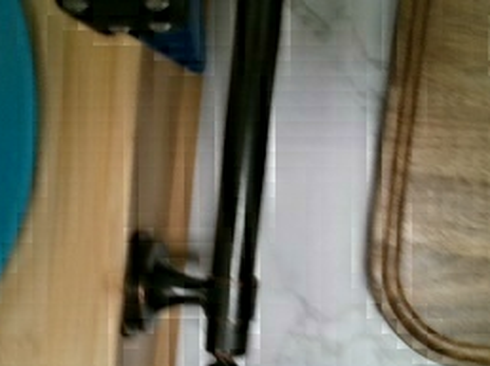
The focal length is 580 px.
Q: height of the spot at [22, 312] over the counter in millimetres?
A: 132 mm
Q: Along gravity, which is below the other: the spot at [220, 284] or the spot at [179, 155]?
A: the spot at [179, 155]
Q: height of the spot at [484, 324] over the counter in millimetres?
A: 16 mm
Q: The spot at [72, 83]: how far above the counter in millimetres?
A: 129 mm
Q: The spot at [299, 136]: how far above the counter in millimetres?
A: 0 mm
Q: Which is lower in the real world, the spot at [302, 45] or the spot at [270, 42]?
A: the spot at [302, 45]
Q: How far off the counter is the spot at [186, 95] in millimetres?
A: 17 mm
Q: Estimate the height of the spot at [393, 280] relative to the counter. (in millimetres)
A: 15 mm
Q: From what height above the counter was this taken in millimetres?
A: 352 mm
